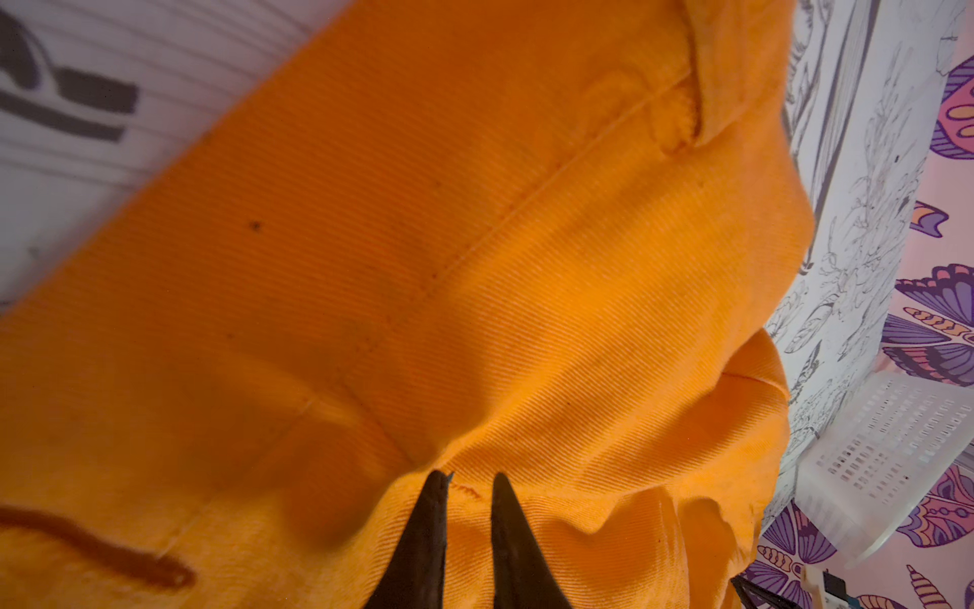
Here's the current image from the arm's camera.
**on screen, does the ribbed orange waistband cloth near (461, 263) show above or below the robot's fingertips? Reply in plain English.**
The ribbed orange waistband cloth near (461, 263) appears above the robot's fingertips in the image.

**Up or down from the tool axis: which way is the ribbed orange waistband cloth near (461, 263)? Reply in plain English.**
To aim directly at the ribbed orange waistband cloth near (461, 263), the end effector must shift, in its own frame, up.

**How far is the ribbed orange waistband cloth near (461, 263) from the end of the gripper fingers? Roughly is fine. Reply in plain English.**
The ribbed orange waistband cloth is located 62 mm from the end effector's fingertips.

